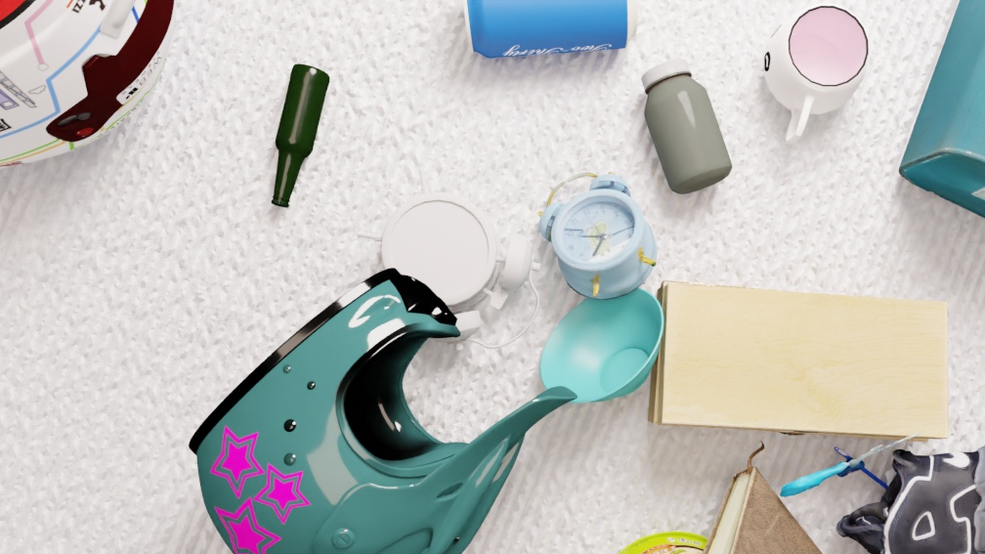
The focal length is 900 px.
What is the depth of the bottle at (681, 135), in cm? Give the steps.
Endpoints: (660, 64), (705, 188)
Actual size ≈ 11.7 cm
Size in the image = √((705 - 660)² + (188 - 64)²) = 132 px
Distance = focal length · actual size / size in the image = 900 · 11.7 / 132 = 79.8 cm
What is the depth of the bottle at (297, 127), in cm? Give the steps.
Endpoints: (312, 66), (278, 206)
Actual size ≈ 12.5 cm
Size in the image = √((312 - 278)² + (206 - 66)²) = 144 px
Distance = focal length · actual size / size in the image = 900 · 12.5 / 144 = 78.1 cm
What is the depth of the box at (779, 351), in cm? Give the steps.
Endpoints: (657, 355), (948, 374)
Actual size ≈ 25.5 cm
Size in the image = √((948 - 657)² + (374 - 355)²) = 292 px
Distance = focal length · actual size / size in the image = 900 · 25.5 / 292 = 78.6 cm
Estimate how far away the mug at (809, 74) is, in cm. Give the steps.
Endpoints: (802, 13), (801, 136)
Actual size ≈ 11.0 cm
Size in the image = √((802 - 801)² + (136 - 13)²) = 123 px
Distance = focal length · actual size / size in the image = 900 · 11.0 / 123 = 80.5 cm
